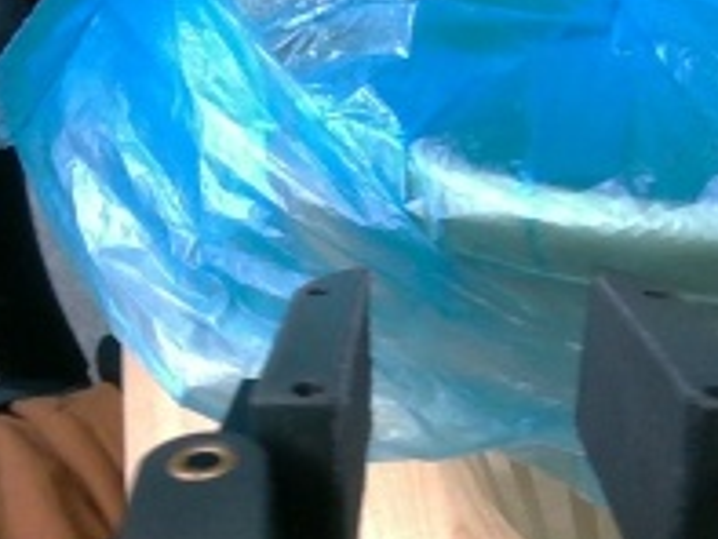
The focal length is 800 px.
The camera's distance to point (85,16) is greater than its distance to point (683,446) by 140 mm.
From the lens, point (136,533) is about 61 mm away.
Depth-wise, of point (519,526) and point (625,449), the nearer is point (625,449).
